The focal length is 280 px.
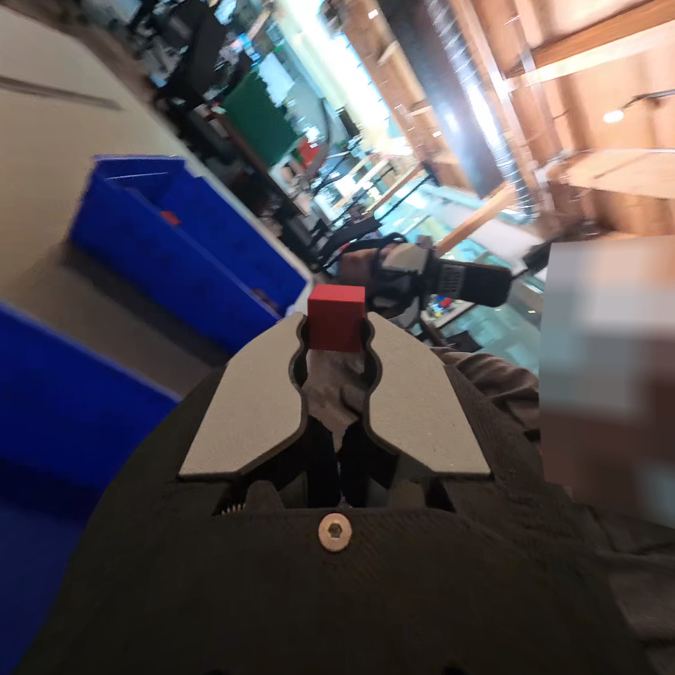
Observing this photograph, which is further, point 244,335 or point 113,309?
point 244,335

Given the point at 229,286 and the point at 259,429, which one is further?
the point at 229,286

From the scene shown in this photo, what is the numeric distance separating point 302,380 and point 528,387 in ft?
1.452

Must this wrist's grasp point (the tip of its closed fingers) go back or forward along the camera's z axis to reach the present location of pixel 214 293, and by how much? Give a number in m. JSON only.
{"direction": "forward", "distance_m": 0.203}

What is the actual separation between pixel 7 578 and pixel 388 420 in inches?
9.30

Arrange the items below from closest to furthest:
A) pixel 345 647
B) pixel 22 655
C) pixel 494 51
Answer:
pixel 345 647 < pixel 22 655 < pixel 494 51

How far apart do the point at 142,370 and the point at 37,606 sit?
0.180 meters

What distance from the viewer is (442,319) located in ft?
14.791

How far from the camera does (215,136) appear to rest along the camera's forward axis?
2.068 metres

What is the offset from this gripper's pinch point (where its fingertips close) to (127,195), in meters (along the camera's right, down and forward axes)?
(-0.210, -0.132, 0.140)

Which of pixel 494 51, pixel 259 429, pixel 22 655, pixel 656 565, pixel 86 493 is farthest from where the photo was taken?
pixel 494 51

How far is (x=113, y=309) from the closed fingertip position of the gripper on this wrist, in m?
0.291

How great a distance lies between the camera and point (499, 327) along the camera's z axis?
14.694 feet

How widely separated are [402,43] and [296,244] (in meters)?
3.120

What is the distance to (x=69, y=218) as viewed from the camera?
1.089ft

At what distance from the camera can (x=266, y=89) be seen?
1.607 metres

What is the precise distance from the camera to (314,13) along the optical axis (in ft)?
15.258

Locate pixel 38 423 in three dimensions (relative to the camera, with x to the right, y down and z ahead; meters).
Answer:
(-0.181, 0.052, 0.171)

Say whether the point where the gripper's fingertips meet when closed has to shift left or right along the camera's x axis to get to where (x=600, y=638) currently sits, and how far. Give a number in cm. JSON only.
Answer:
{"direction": "right", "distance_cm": 3.9}

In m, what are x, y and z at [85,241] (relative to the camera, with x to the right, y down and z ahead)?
(-0.280, -0.107, 0.315)

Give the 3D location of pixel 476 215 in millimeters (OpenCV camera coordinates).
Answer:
(2042, -1794, 4159)

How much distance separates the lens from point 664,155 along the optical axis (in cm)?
264.4

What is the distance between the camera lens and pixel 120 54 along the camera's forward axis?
2953 mm

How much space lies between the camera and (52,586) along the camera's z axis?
16.4cm

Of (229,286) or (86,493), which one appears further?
(229,286)

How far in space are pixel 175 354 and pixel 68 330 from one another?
0.321ft

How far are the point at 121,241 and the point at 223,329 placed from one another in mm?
144
